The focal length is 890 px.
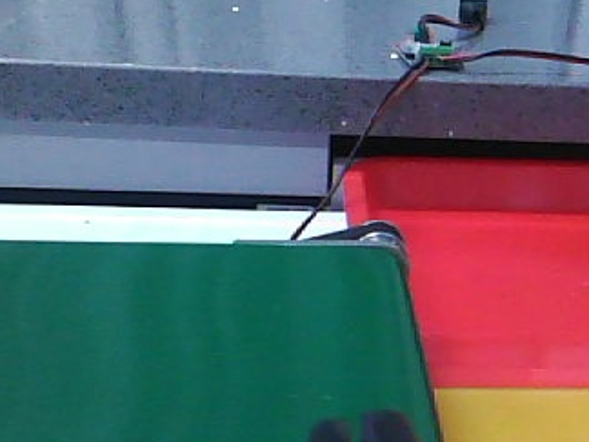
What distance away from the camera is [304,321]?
1.140 ft

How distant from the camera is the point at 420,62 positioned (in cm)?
55.9

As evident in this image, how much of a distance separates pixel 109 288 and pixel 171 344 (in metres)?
0.051

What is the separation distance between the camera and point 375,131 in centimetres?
56.6

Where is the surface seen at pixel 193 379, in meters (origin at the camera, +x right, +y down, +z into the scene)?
(-0.035, 0.055, 0.313)

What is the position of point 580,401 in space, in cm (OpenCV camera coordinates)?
(12.1, 7.6, 36.7)

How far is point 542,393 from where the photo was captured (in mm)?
367

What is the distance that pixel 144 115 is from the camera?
0.568 metres

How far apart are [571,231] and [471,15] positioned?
0.642 feet

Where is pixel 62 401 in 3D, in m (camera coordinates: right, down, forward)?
(-0.077, 0.060, 0.302)

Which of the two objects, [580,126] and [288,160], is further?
[288,160]

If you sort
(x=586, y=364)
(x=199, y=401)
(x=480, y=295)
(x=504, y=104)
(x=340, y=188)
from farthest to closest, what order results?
(x=340, y=188), (x=504, y=104), (x=480, y=295), (x=586, y=364), (x=199, y=401)

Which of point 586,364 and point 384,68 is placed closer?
point 586,364

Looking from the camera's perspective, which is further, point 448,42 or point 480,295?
point 448,42

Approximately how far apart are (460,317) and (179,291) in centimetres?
17.5

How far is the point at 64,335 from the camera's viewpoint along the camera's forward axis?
337 millimetres

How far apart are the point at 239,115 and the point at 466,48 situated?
0.172 m

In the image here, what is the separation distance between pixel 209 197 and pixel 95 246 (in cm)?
21.3

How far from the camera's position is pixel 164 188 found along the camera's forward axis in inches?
23.93

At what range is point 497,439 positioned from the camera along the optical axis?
1.215 feet

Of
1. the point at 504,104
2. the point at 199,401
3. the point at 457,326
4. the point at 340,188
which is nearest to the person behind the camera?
the point at 199,401

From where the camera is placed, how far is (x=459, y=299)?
491 millimetres

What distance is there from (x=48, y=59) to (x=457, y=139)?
0.859ft
